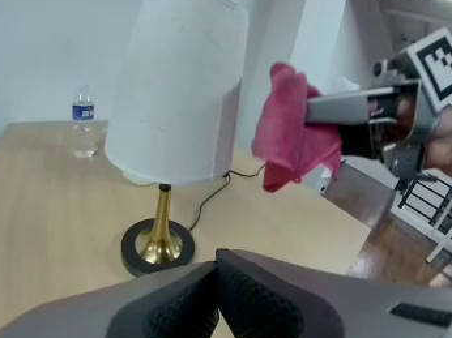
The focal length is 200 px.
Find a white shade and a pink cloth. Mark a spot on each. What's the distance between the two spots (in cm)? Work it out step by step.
White shade: at (175, 85), depth: about 15.8 cm
Pink cloth: at (288, 128), depth: about 16.9 cm
Difference in the image plane: about 10.4 cm
Depth difference = 16.9 - 15.8 = 1.1 cm
Distance = sqrt(difference in the image plane^2 + depth difference^2) = sqrt(10.4^2 + 1.1^2) = 10.5 cm
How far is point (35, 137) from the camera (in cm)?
56.7
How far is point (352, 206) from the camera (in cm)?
227.0
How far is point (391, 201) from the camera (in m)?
2.648
